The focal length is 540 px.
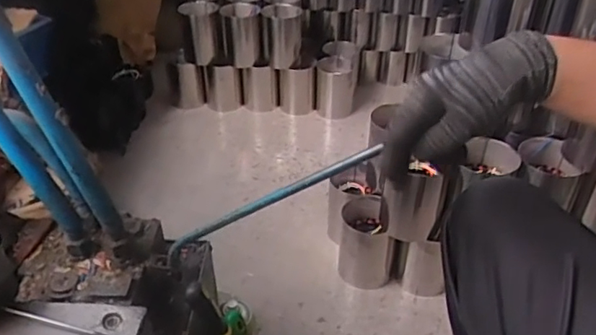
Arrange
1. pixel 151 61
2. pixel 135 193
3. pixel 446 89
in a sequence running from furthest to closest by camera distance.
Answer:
pixel 151 61 > pixel 135 193 > pixel 446 89

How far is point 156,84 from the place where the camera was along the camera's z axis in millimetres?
1700

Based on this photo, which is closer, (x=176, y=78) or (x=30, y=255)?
(x=30, y=255)

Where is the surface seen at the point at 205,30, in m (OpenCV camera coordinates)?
(-0.284, -0.419, 1.649)

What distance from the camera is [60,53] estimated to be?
4.505 ft

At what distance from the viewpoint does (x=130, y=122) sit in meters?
1.63

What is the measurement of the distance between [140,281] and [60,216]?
0.13 meters

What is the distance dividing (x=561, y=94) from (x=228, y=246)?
2.826ft

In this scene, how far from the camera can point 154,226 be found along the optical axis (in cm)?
78.3

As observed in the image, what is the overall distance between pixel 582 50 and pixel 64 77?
1308 mm

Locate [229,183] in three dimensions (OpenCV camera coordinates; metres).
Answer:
(-0.183, 0.043, 1.426)

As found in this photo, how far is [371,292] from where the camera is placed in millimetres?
1133

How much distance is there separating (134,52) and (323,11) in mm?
721

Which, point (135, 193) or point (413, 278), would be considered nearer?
point (413, 278)

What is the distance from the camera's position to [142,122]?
1670 mm

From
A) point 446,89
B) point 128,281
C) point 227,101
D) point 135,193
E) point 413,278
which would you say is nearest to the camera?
point 446,89

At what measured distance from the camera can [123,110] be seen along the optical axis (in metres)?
1.62

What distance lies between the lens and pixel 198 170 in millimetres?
1491

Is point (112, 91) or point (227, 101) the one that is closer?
point (112, 91)

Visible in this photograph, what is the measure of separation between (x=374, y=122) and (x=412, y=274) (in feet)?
1.09

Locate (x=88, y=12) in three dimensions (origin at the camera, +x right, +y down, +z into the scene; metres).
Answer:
(-0.590, -0.436, 1.515)

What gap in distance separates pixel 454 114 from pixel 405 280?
738 mm

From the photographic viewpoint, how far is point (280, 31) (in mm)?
1606
